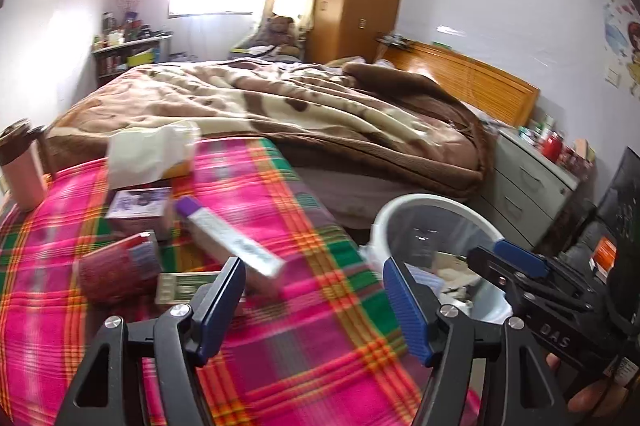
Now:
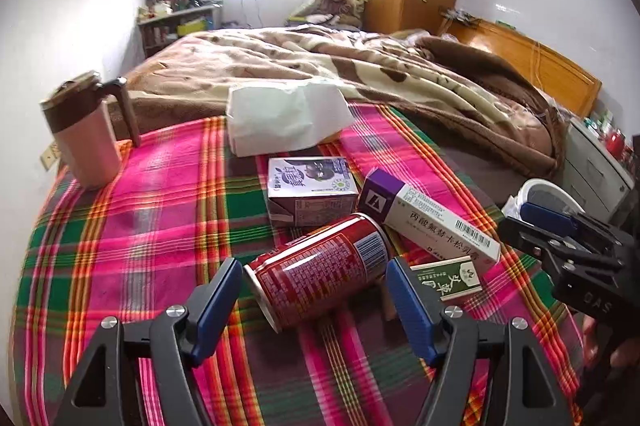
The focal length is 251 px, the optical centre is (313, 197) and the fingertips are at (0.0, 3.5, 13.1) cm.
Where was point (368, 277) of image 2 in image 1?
[142, 276]
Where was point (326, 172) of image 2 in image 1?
[148, 199]
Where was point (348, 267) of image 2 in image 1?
[124, 266]
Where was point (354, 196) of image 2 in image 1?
[159, 218]
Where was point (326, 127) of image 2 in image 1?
[166, 164]
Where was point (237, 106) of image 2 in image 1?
[112, 149]
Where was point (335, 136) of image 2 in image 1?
[186, 170]
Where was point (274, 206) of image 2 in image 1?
[112, 224]
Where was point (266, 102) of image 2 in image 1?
[130, 145]
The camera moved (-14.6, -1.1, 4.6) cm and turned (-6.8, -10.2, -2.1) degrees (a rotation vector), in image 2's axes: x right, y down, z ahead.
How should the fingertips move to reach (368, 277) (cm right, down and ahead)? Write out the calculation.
Match in image 1: (142, 276)
Lens distortion: too large to triangulate
Depth by eye ≈ 14.7 cm
Right of the camera ≈ 3.4 cm
Down from the camera ≈ 5.0 cm
From the fingertips = (right, down, depth) − fingertips = (3.4, 5.0, 14.7) − (0.0, 3.5, 13.1) = (3.4, 1.5, 1.6) cm
Is that point where the fingertips would close? no
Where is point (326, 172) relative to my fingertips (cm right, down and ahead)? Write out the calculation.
Match in image 1: (148, 199)
Lens distortion: too large to triangulate
Depth by eye ≈ 21.0 cm
Right of the camera = (x − centre x) × depth / focal length = (326 − 313) × 21.0 / 251 = 1.1 cm
Down from the camera = (y − centre y) × depth / focal length = (172 − 197) × 21.0 / 251 = -2.1 cm
From the fingertips = (right, down, depth) − fingertips = (1.1, -2.1, 21.0) − (0.0, 3.5, 13.1) = (1.1, -5.6, 7.9) cm
Is that point where the fingertips would close? no
